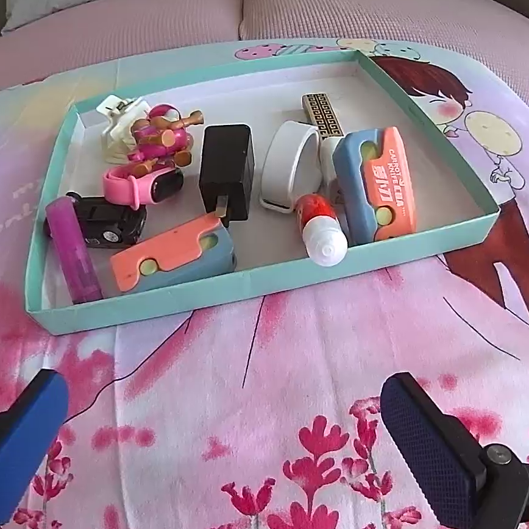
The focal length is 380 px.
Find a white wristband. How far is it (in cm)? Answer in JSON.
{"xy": [291, 172], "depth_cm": 21.0}
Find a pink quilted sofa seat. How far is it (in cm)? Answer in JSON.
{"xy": [192, 13], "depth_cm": 56.5}
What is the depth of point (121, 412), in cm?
17.6
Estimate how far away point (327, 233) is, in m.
0.164
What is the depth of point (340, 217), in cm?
22.3
